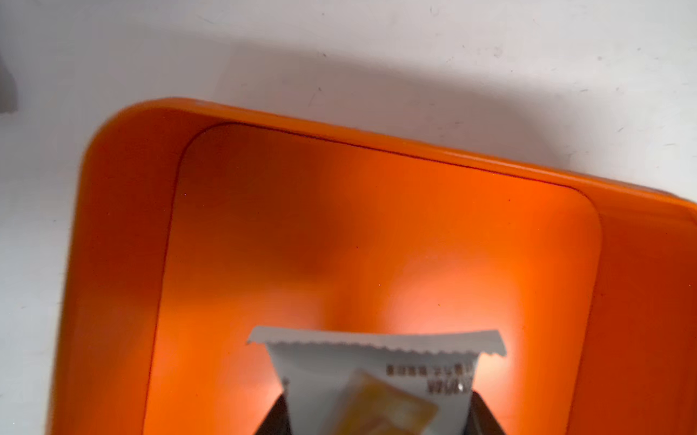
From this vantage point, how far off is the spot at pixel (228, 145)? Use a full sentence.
The estimated depth of the spot at pixel (228, 145) from the camera is 15.1 cm.
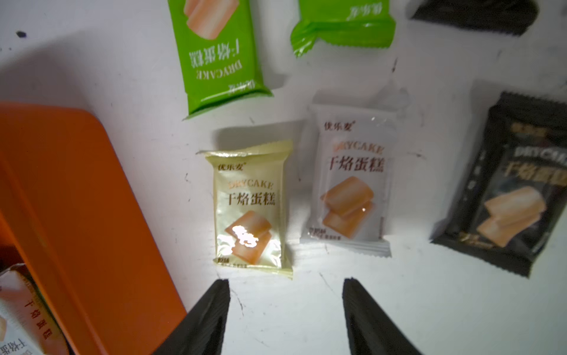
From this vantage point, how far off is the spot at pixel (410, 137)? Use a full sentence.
The estimated depth of the spot at pixel (410, 137) from the camera is 11.7 cm.
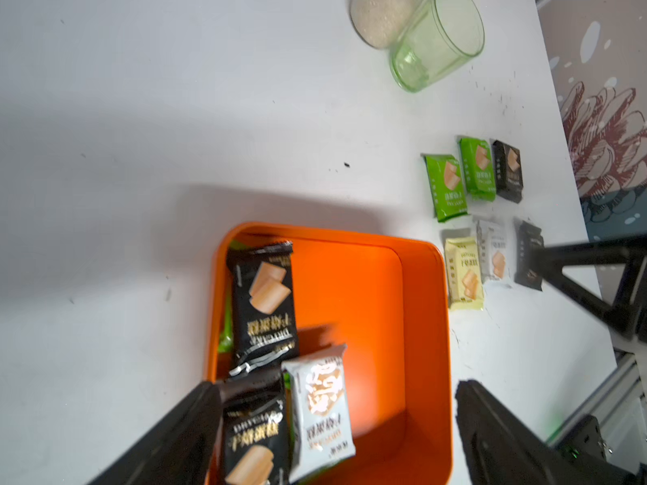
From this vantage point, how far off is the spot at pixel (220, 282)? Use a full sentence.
The estimated depth of the spot at pixel (220, 282) from the camera is 16.4 cm.
